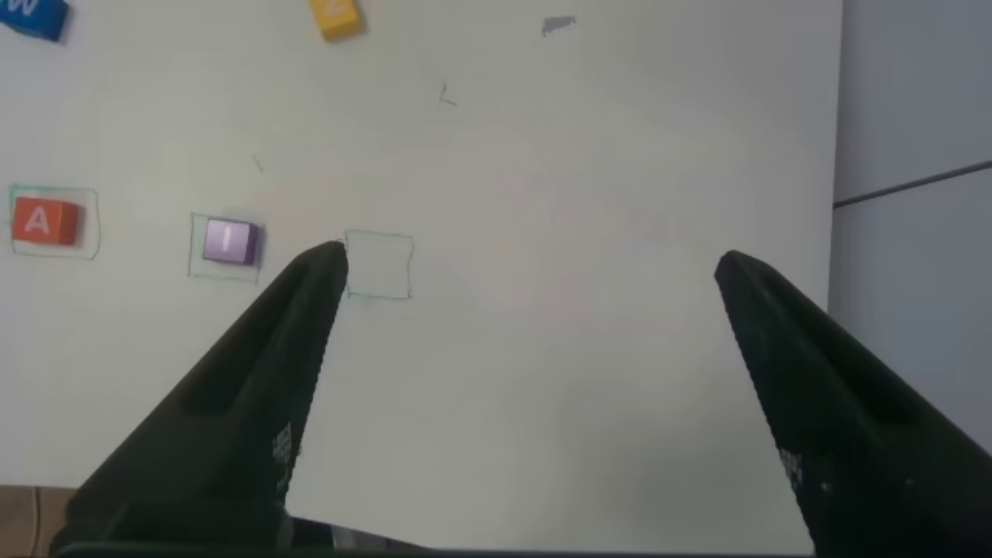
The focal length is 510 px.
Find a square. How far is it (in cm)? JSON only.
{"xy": [380, 250], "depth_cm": 37.3}
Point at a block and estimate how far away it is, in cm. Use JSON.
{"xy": [47, 217], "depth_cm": 33.8}
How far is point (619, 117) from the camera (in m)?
0.393
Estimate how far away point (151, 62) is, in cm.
36.2
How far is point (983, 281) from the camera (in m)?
0.313
